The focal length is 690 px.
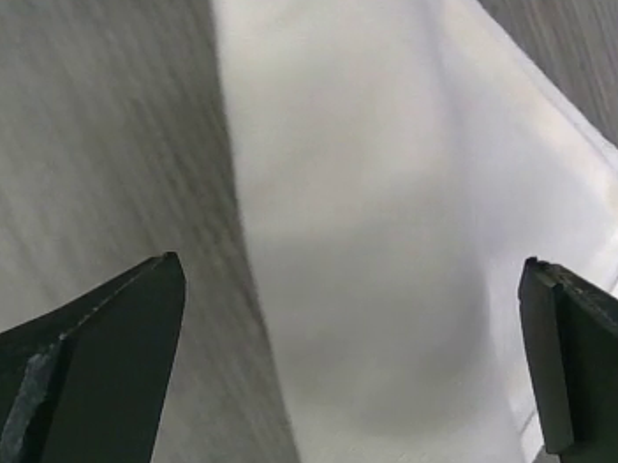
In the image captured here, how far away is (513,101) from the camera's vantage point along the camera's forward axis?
18.7 centimetres

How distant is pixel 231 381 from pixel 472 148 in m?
0.09

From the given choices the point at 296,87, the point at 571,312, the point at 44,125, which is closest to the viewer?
the point at 571,312

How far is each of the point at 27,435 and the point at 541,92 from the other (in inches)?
6.08

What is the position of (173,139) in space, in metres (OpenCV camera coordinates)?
(-0.035, -0.024, 0.180)

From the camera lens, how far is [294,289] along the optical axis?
17.0 centimetres

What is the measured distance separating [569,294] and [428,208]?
0.05 m

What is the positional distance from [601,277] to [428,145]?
80 mm

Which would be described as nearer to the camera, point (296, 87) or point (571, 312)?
point (571, 312)

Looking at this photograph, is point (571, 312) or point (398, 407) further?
point (398, 407)

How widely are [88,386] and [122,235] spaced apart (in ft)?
0.28

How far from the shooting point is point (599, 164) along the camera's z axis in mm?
193

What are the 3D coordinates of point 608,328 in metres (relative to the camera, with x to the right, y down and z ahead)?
(0.045, 0.015, 0.101)

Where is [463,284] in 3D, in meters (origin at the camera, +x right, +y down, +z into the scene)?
(0.038, 0.013, 0.169)

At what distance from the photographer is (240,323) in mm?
192

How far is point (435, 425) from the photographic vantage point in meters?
0.17

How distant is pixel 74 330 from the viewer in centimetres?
10.4

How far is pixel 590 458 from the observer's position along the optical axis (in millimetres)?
110

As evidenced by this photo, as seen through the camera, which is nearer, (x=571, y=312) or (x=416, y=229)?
(x=571, y=312)

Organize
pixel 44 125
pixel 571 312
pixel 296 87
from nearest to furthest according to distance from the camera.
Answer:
1. pixel 571 312
2. pixel 296 87
3. pixel 44 125

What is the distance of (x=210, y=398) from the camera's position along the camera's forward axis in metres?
0.20

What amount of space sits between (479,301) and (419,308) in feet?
0.06

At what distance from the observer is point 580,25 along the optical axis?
18.4cm
